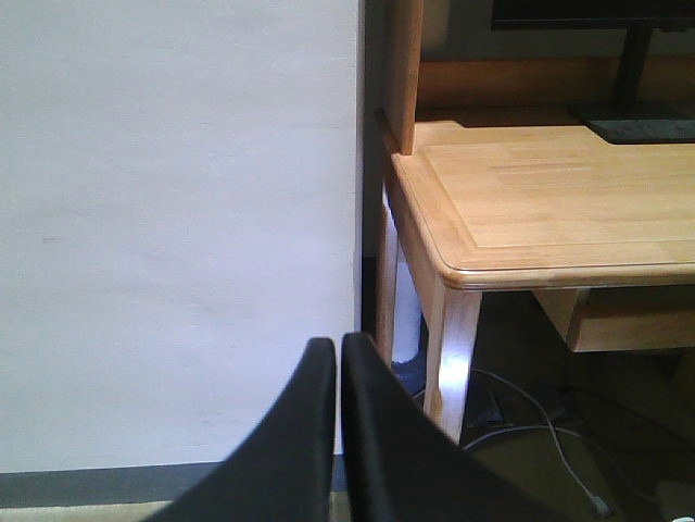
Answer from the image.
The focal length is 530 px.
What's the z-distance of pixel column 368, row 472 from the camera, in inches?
2.6
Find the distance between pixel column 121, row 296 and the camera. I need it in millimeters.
844
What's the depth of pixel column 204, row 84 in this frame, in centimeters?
68.8
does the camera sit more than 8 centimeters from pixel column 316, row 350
Yep.
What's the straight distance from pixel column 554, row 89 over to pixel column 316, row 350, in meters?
0.961
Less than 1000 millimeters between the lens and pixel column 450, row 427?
Yep.
